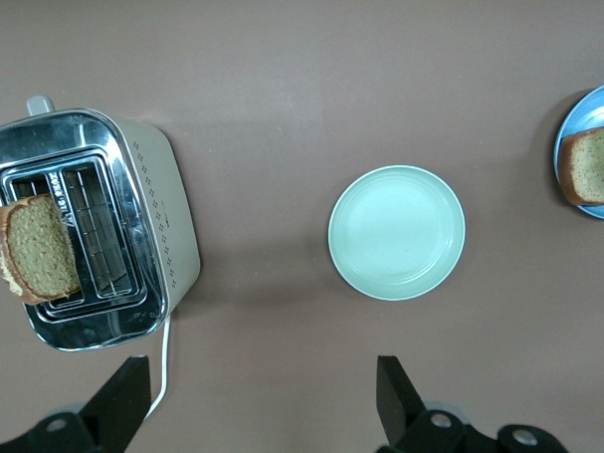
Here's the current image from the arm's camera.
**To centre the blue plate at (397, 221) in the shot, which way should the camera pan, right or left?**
right

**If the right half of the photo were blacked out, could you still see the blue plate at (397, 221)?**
no

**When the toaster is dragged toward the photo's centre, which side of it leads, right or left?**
right

